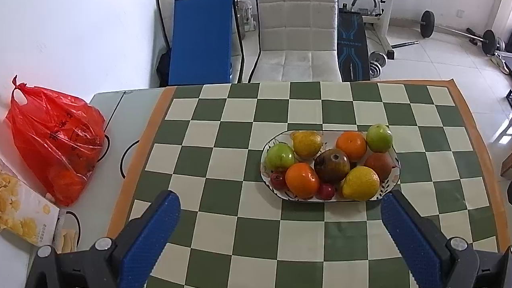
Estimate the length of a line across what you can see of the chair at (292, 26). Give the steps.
True span ≈ 39.3 cm
Endpoints: (257, 26), (337, 26)
Apparent span = 337 - 257 = 80 px
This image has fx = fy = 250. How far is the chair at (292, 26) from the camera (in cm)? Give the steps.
Distance from the camera = focal length * true span / apparent span = 250 * 39.3 / 80 = 122.8 cm
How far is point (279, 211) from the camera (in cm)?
42.9
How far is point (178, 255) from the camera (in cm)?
37.6
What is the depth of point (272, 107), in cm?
59.2
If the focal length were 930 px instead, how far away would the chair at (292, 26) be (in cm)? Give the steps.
Distance from the camera = focal length * true span / apparent span = 930 * 39.3 / 80 = 456.9 cm
